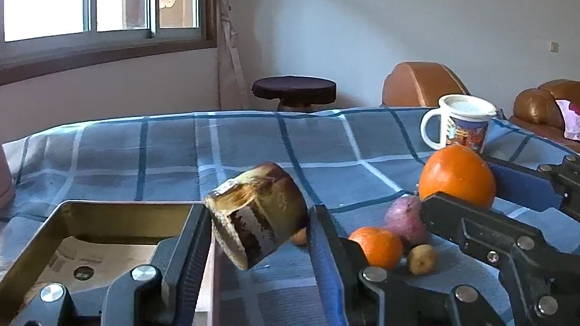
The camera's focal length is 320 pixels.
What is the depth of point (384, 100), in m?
2.111
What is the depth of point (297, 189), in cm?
11.5
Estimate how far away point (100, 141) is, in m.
0.421
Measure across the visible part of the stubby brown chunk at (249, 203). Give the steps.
Real size ≈ 3.0 cm
Endpoints: (232, 178), (280, 246)
Size in pixels = sqrt((280 - 232)^2 + (246 - 178)^2) = 83 px
